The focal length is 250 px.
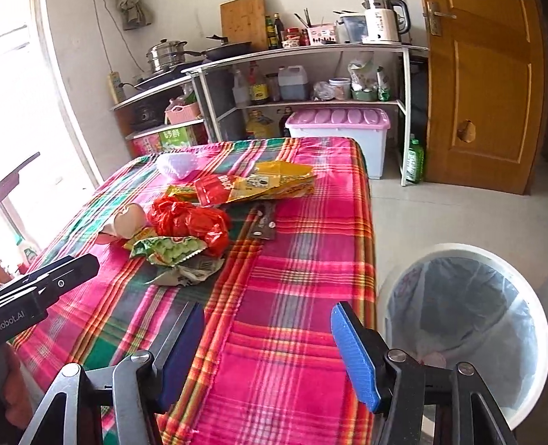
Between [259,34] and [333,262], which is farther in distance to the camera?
[259,34]

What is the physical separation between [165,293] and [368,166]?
1.236 m

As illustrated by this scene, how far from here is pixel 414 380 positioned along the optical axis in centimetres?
5.7

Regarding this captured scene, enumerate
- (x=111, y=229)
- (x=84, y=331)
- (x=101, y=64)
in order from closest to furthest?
1. (x=84, y=331)
2. (x=111, y=229)
3. (x=101, y=64)

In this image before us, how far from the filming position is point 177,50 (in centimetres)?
120.6

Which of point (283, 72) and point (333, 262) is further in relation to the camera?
point (283, 72)

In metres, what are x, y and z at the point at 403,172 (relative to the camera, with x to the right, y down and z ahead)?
(0.678, -0.272, 1.182)

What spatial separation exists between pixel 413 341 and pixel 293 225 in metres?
0.285

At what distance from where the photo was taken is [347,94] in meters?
1.265

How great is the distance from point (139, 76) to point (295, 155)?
69.39 inches

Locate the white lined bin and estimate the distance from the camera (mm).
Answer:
[468, 317], 284 mm

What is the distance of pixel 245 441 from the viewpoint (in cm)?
11.7

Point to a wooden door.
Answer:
(485,79)

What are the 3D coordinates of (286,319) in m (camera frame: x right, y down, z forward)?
(0.011, 0.077, 0.191)

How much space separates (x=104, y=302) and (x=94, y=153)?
151.9cm

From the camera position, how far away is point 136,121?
1470 mm

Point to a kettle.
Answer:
(382, 20)

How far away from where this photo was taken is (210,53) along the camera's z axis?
44.54 inches

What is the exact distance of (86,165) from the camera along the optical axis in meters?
1.293

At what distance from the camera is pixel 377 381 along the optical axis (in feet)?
0.206

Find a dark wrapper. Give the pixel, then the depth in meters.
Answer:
(265,223), 0.277 meters

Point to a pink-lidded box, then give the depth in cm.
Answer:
(337, 120), 117.6 cm
